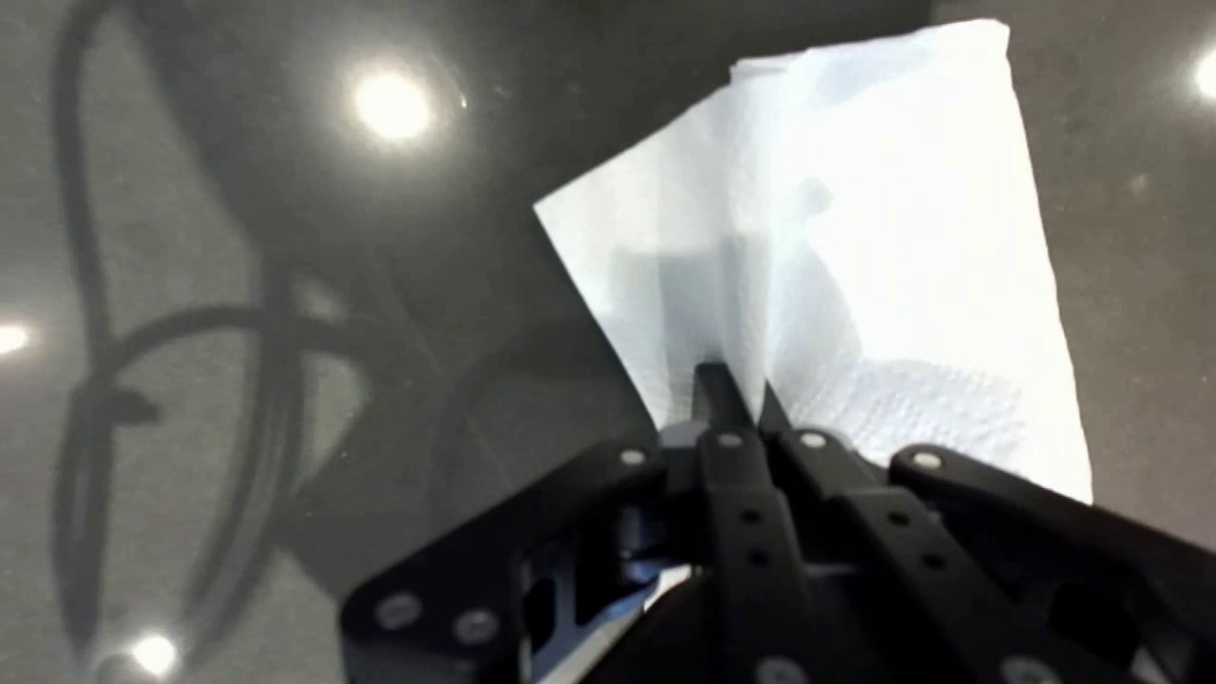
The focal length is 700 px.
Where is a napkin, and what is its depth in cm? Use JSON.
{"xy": [804, 243], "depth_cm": 15.9}
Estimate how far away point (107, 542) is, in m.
0.177
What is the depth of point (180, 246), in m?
0.165
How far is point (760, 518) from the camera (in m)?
0.098
